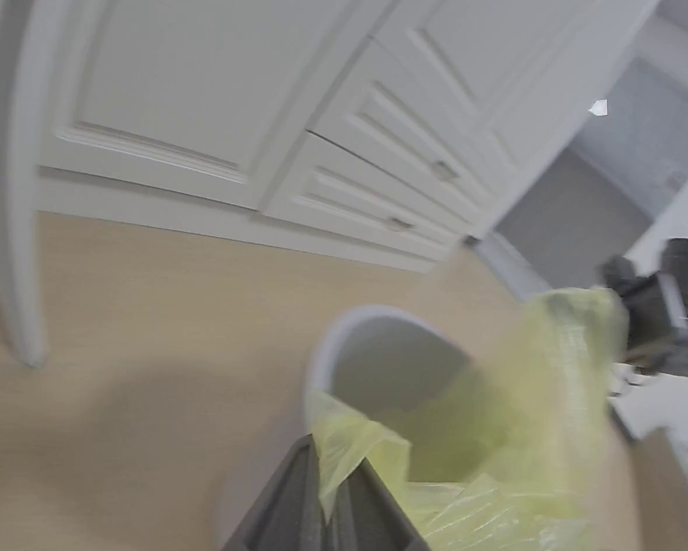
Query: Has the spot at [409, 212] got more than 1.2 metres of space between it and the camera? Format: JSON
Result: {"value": false}
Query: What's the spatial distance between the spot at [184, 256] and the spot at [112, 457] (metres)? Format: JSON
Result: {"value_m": 0.339}
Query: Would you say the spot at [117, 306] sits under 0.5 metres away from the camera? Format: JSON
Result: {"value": true}
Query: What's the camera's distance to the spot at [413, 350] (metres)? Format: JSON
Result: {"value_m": 0.260}
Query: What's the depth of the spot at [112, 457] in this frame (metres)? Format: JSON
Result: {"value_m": 0.212}
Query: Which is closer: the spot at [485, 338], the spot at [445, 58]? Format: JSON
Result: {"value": "spot at [445, 58]"}
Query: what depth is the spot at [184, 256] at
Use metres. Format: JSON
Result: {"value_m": 0.475}
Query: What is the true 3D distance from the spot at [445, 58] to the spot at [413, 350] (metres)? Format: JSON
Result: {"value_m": 0.540}
